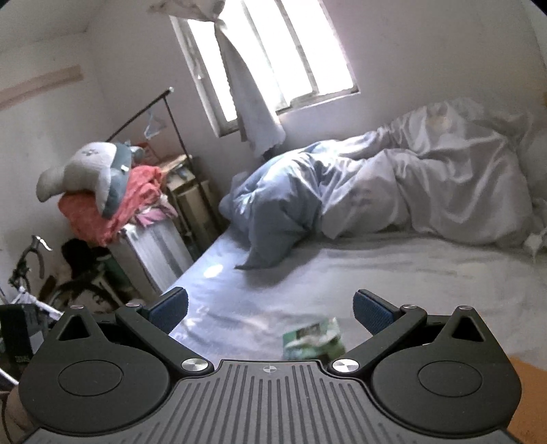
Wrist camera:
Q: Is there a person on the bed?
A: No, there is no person on the bed.
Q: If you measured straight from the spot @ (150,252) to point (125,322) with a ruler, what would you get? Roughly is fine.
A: Close to 1365 mm.
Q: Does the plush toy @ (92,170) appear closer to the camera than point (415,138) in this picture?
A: no
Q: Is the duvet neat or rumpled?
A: Rumpled
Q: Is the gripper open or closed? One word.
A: Open
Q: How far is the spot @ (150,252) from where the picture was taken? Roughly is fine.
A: The camera is 1290 mm from the spot @ (150,252).
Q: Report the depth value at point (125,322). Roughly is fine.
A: Point (125,322) sits about 73 mm away.
